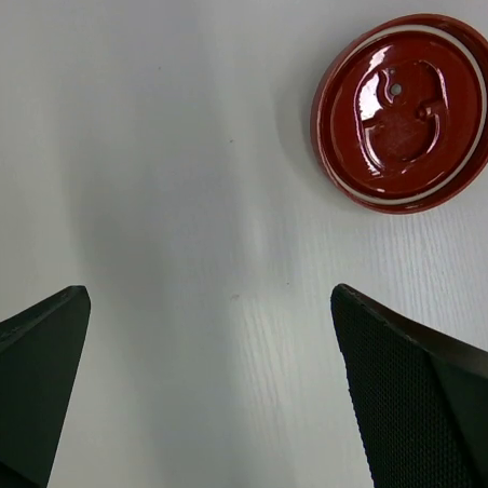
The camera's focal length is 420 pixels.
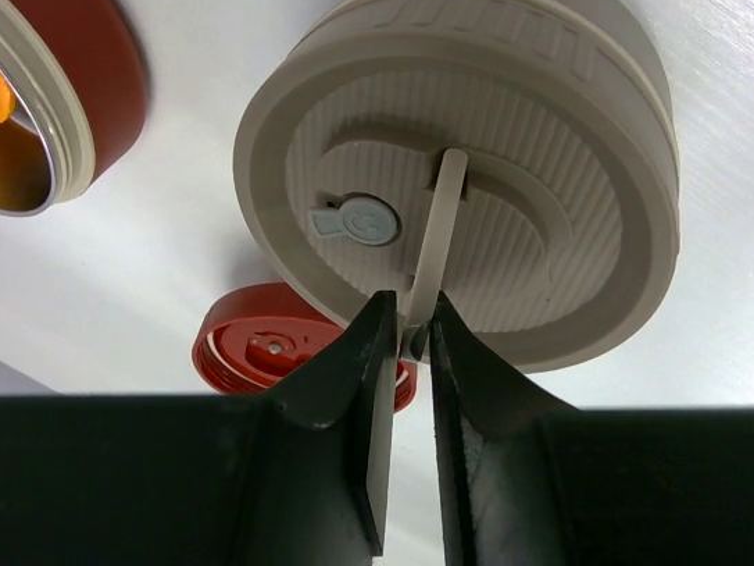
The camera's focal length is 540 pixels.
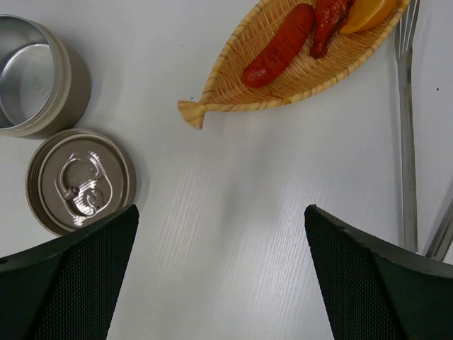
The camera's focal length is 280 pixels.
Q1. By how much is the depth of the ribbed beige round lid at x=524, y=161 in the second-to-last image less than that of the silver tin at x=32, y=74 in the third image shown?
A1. 18.3 centimeters

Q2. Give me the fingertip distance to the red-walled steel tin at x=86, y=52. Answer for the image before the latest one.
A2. around 14.4 centimeters

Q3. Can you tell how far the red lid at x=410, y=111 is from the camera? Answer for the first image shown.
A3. around 26.4 centimeters

